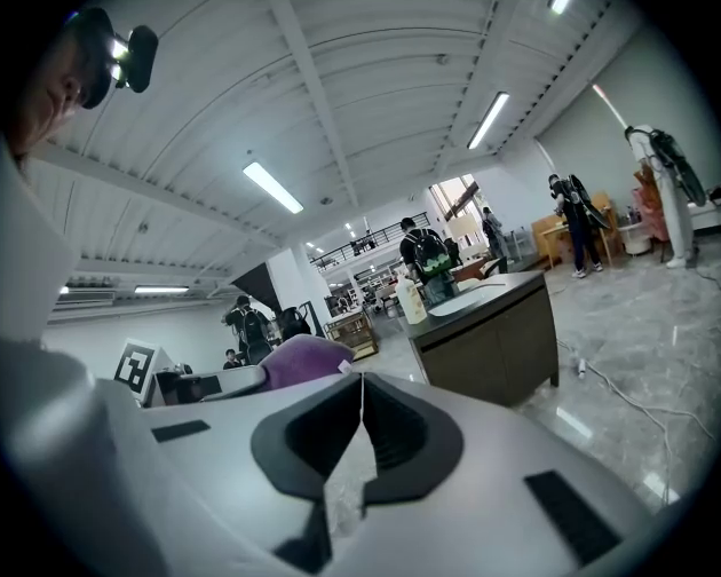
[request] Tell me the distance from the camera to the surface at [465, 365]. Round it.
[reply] The surface at [465, 365] sits about 0.7 metres away.
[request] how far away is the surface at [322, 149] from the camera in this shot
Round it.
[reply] It's about 1.9 metres away.
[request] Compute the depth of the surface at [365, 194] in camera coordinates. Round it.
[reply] Close to 3.5 metres.
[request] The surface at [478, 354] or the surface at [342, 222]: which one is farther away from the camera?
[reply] It's the surface at [342, 222].
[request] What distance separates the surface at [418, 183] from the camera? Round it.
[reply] Its depth is about 3.4 metres.
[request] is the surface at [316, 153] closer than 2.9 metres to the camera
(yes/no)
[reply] yes
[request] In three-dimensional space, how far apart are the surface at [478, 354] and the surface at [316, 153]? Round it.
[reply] Looks like 2.7 metres.
